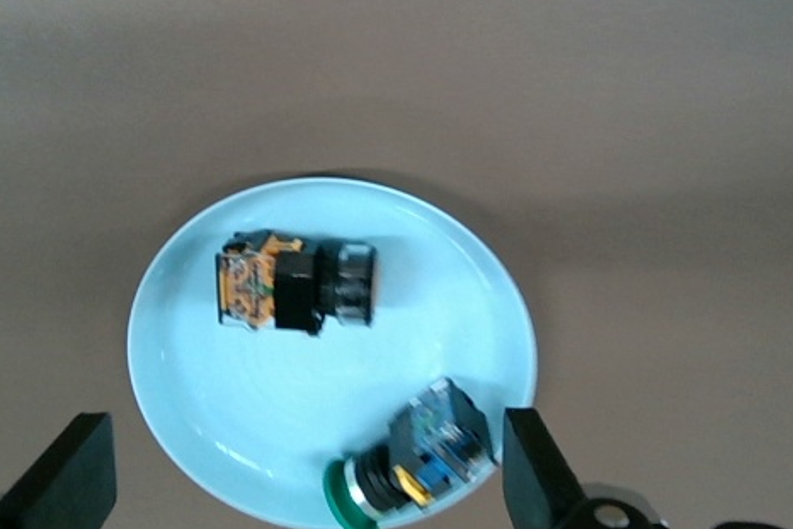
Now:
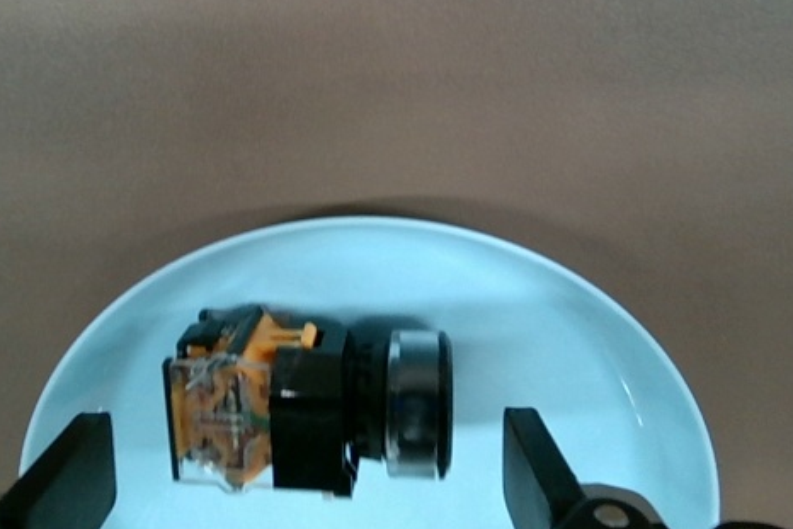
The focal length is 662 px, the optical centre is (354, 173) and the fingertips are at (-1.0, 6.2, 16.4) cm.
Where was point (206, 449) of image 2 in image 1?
[238, 306]
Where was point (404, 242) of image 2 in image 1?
[355, 195]
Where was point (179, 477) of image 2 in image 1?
[222, 321]
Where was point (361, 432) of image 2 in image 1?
[324, 298]
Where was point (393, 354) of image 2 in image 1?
[343, 258]
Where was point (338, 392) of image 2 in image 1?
[312, 276]
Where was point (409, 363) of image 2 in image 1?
[352, 263]
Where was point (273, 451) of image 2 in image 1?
[275, 307]
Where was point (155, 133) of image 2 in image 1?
[210, 127]
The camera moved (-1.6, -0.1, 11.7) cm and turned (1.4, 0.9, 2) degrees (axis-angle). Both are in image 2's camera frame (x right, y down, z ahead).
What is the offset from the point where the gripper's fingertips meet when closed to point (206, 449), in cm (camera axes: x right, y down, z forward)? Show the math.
Same point in image 1: (238, 306)
Lens distortion: small
Without the rotation = (238, 306) rotated by (-1.4, -0.9, -2) degrees = (232, 328)
Disparity in y = 328 - 449 = -121 px
Pixels from centre = 328 - 173 = 155 px
Depth = (focal length · move down - pixels from centre · move ahead) / disparity = (662 · (-0.1) - 155 · 11.7) / (-121) = (-66.2 - 1813.5) / (-121) = -1879.7 / (-121) = 15.5 cm
Right of the camera = (x - centre x) · depth / focal length = (206 - 354) · 15.5 / 662 = -3.5 cm
Down from the camera = (y - centre y) · depth / focal length = (449 - 173) · 15.5 / 662 = 6.5 cm
From the fingertips = (right, down, depth) - fingertips = (-3.5, 6.5, 15.5) - (-1.0, 6.2, 16.4) = (-2.5, 0.3, -0.9) cm
Would closing now pinch that exact spot? maybe
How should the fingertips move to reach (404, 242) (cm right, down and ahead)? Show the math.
Same point in image 1: (355, 195)
Lens distortion: small
Without the rotation = (355, 195) rotated by (-1.4, -0.9, -2) degrees = (346, 211)
Disparity in x = 346 - 404 = -58 px
Pixels from centre = 346 - 354 = -8 px
Depth = (focal length · move right - pixels from centre · move ahead) / disparity = (662 · (-1.6) - (-8) · 11.7) / (-58) = (-1059.2 - (-93.6)) / (-58) = -965.6 / (-58) = 16.6 cm
Right of the camera = (x - centre x) · depth / focal length = (404 - 354) · 16.6 / 662 = 1.3 cm
Down from the camera = (y - centre y) · depth / focal length = (242 - 173) · 16.6 / 662 = 1.7 cm
From the fingertips = (right, down, depth) - fingertips = (1.3, 1.7, 16.6) - (-1.0, 6.2, 16.4) = (2.3, -4.5, 0.2) cm
Would closing now pinch that exact spot? no
